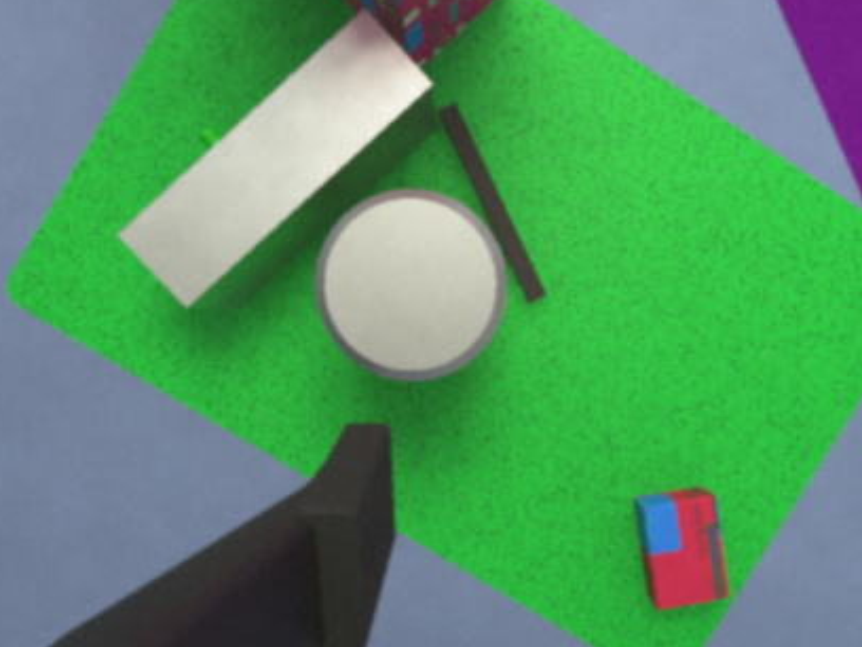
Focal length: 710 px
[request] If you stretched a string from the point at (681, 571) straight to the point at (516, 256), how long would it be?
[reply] 177 mm
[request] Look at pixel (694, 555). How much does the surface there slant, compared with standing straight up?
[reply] 90 degrees
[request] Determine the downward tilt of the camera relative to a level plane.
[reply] 88 degrees
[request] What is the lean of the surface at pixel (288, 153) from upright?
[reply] 90 degrees
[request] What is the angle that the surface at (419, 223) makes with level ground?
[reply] 0 degrees
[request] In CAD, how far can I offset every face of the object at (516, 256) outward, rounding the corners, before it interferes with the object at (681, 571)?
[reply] 115 mm
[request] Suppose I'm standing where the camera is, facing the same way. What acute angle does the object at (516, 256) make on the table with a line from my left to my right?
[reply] 64 degrees
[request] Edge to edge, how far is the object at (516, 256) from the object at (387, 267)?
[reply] 12 mm
